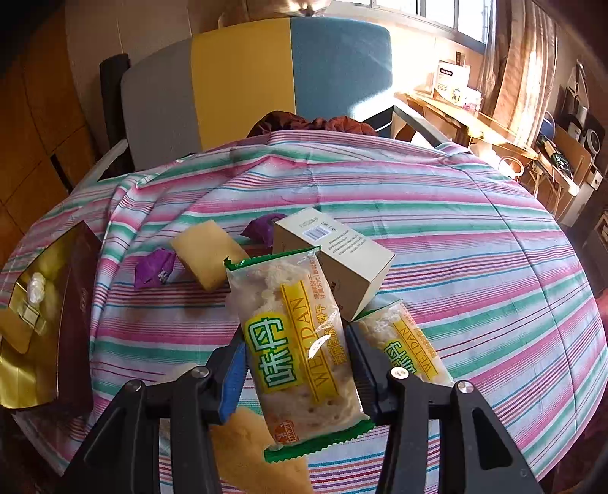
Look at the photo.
how far apart the point at 115,224 and the point at 174,295
Report lengths in millimetres. Just the number. 191
Camera distance of the point at 116,374, in millimetres? Just the number. 162
Estimate the extra distance from the camera to the point at 381,152 compared with the point at 115,224. Report lengths in millimetres. Just the number. 120
What's the camera depth reading for the point at 435,91, in millimetres? Just the number. 689
What's the camera's distance to the point at 159,380, in millimetres? Just the number. 163
What is the depth value of the point at 476,190, in millimetres? Just the number. 332
What's the camera depth reading for the point at 174,295, in millimetres? Just the number. 223
